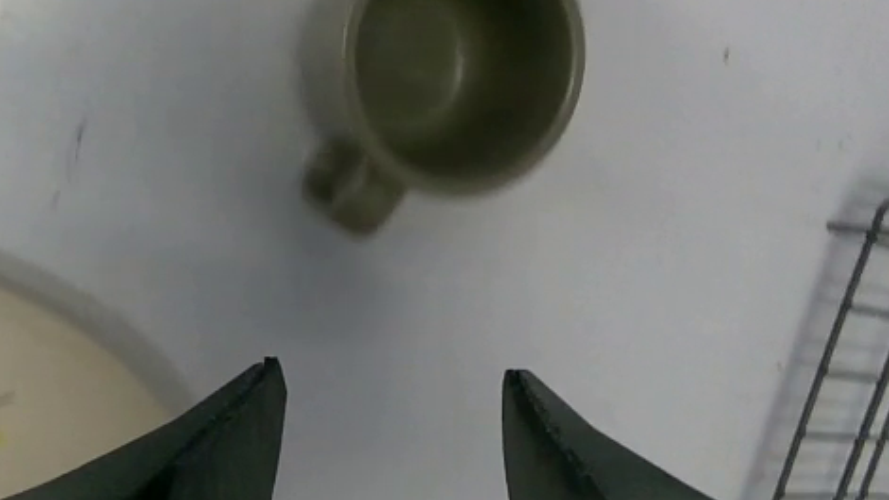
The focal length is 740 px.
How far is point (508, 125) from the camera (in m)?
0.20
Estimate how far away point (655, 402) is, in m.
0.31
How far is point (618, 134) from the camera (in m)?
0.27
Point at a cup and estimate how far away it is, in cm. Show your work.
Position in the image: (446, 42)
Opposite edges: (309, 108), (578, 13)
Span in the image = sqrt((578 - 309)**2 + (108 - 13)**2) = 285 px
Physical span ~ 8.1 cm
Distance from the camera = focal length * physical span / span in the image = 740 * 8.1 / 285 = 21.0 cm
